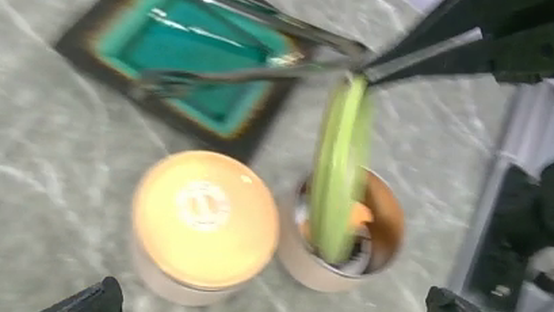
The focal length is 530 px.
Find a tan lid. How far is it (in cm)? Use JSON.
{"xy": [206, 223], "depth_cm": 41.9}
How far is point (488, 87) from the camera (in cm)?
72.8
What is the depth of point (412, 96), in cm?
66.2
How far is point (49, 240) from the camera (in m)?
0.435
